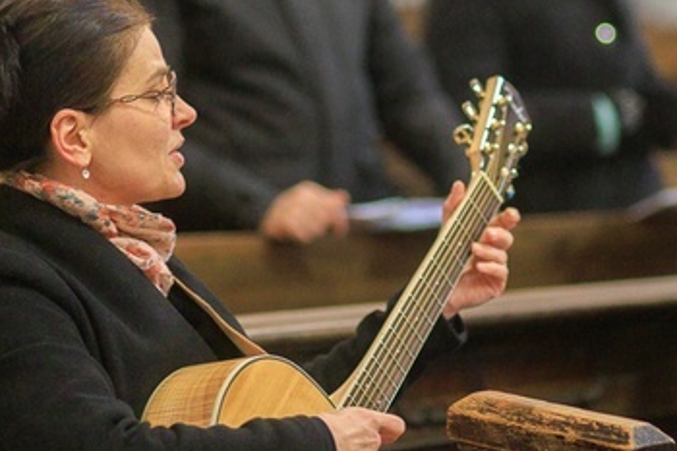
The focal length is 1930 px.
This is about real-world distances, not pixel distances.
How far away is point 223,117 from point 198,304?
1650 millimetres

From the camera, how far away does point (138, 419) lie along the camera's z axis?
215cm

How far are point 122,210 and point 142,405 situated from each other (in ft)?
0.74

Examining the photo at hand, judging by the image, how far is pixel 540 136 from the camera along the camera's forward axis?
4.50 metres

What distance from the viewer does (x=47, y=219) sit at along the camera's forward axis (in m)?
2.19

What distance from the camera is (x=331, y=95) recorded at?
4.07 m

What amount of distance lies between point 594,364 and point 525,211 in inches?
47.6

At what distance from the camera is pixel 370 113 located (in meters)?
4.25

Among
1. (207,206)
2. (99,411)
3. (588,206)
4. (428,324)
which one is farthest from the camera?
(588,206)

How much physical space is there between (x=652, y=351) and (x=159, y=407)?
1.70m

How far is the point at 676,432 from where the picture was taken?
3.71 meters

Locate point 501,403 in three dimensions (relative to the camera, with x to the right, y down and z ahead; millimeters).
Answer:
(194, 212, 2298)

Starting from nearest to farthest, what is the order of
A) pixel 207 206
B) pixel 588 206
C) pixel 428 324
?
pixel 428 324, pixel 207 206, pixel 588 206

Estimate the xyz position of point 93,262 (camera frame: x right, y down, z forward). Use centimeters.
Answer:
(-27, 4, 218)

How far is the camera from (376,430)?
2.24 m

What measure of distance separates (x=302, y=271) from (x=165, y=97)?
171cm

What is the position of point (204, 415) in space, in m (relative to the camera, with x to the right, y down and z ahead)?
(-0.15, 0.21, 2.16)

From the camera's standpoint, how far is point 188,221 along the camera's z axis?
398 cm

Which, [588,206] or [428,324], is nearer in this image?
[428,324]

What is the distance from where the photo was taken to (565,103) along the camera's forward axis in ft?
14.7

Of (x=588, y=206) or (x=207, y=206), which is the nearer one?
(x=207, y=206)

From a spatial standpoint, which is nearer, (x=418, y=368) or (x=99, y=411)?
(x=99, y=411)

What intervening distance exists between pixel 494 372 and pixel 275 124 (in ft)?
2.72
